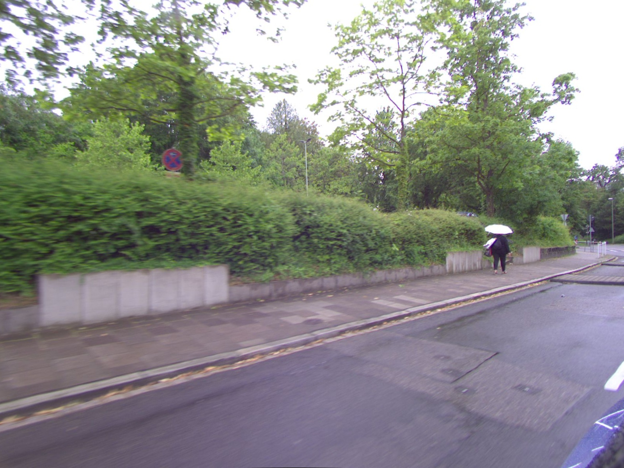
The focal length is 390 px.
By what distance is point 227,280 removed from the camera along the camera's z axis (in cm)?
720

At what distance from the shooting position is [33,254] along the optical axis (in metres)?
5.28

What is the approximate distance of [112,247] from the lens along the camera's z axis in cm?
632

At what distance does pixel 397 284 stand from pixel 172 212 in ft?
19.2

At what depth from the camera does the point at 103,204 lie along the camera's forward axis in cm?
575

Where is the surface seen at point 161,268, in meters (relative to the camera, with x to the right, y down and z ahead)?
(-2.51, 0.55, 6.34)

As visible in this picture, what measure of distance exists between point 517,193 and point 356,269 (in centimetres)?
1663

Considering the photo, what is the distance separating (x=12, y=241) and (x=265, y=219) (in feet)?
13.8

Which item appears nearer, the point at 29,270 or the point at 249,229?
the point at 29,270

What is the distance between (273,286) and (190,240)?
1989mm

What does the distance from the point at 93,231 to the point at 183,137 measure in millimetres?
3300

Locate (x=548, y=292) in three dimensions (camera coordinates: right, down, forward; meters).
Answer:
(6.01, 1.43, 10.14)

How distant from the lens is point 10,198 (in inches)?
197

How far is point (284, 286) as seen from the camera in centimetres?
814

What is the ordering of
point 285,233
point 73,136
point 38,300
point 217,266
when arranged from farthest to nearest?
1. point 73,136
2. point 285,233
3. point 217,266
4. point 38,300

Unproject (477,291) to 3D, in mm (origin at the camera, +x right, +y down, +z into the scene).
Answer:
(4008, 1345, 9578)

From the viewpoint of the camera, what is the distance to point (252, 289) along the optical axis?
300 inches

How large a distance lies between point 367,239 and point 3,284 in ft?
25.4

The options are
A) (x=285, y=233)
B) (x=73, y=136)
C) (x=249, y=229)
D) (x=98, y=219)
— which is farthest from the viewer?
(x=73, y=136)

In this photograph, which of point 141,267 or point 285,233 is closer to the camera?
point 141,267

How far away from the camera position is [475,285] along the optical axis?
10.5 metres

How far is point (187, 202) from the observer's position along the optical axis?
6.79 meters

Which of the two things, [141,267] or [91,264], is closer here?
[91,264]
